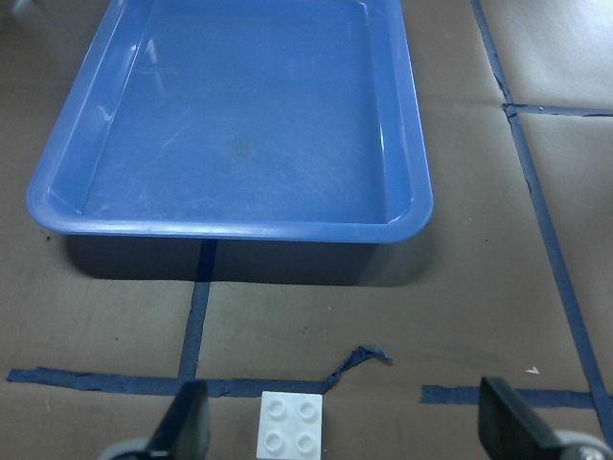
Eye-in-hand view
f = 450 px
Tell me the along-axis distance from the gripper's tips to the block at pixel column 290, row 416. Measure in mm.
63 mm
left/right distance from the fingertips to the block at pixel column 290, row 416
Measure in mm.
21 mm to the left
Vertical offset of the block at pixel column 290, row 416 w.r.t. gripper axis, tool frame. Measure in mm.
45 mm down
